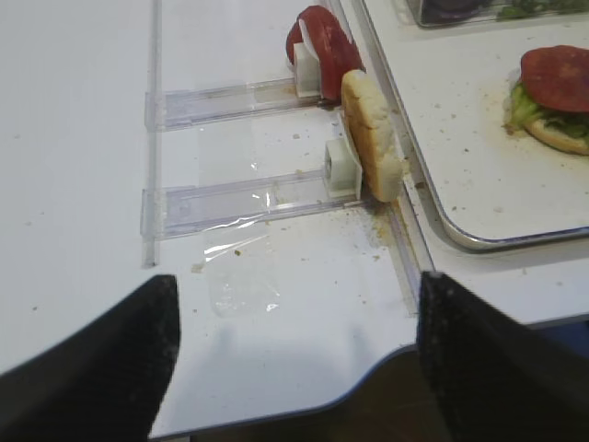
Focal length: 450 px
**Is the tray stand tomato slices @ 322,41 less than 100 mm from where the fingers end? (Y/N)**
N.

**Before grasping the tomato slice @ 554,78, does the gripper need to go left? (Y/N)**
N.

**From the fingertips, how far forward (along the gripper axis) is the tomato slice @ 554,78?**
0.237 m.

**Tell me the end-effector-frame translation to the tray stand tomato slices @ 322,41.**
0.021 m to the right; 0.056 m up; 0.251 m forward.

